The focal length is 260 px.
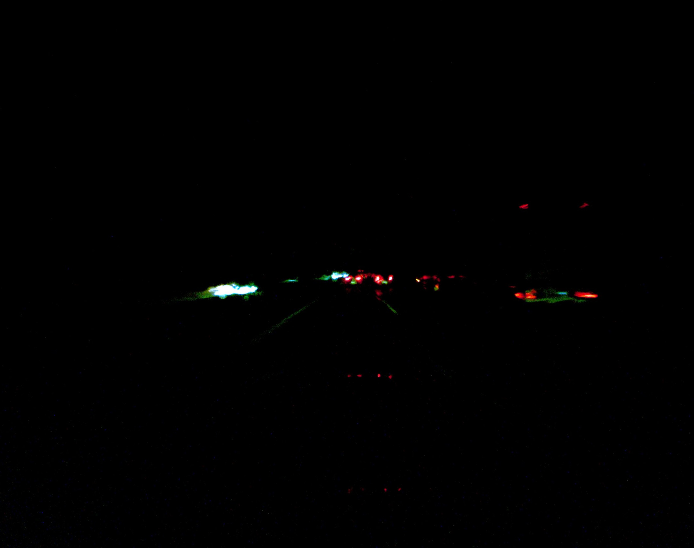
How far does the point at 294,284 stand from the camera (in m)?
18.0

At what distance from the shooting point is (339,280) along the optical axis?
1175 inches

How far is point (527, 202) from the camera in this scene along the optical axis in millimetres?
9248

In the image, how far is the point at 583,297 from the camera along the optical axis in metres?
8.73

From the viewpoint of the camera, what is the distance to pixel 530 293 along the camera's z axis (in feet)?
31.9

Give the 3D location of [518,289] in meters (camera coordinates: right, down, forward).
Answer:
(6.16, 0.62, 9.57)

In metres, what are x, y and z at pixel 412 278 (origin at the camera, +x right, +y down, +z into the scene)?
(12.77, 1.33, 54.45)

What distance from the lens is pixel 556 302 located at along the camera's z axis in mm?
8670

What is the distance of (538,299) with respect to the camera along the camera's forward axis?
28.7 ft

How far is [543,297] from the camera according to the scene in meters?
8.71

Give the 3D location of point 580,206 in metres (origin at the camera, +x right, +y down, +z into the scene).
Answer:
(7.72, -2.20, 8.76)

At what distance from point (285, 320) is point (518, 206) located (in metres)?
9.46

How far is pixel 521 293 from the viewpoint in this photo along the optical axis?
9.49 m

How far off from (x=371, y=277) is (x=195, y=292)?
4652 centimetres
